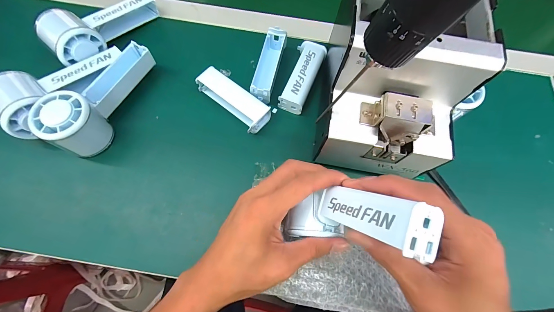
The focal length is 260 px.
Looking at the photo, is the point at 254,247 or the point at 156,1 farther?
the point at 156,1

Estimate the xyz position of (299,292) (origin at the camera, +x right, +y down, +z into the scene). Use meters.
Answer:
(0.023, 0.140, 0.263)

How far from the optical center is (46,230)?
28.6 cm

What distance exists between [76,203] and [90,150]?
2.44 inches

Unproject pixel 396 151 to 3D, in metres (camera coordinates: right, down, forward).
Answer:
(0.119, -0.004, 0.255)

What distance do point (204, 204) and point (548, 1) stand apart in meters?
1.103

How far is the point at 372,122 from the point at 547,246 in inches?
10.45

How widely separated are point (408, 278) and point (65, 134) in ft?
1.109

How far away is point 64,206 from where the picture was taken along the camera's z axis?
293 millimetres

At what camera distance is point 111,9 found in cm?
35.5

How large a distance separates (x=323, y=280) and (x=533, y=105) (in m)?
0.381

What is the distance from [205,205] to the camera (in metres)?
0.295

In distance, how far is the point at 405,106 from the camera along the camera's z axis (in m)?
0.234

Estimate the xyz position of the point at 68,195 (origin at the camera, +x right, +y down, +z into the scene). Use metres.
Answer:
(-0.241, 0.045, 0.296)

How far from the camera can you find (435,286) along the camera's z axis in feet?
0.575

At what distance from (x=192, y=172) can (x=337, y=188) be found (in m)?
0.179

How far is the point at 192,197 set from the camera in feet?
0.982

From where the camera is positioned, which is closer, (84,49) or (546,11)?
(84,49)

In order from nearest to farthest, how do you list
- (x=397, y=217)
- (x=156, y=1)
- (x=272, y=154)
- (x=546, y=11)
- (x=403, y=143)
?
(x=397, y=217) → (x=403, y=143) → (x=272, y=154) → (x=156, y=1) → (x=546, y=11)

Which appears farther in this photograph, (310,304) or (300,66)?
(300,66)

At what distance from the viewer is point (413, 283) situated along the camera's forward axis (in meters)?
0.180

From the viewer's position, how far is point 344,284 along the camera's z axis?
0.268 meters

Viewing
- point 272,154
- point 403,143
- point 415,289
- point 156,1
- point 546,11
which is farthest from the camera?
point 546,11
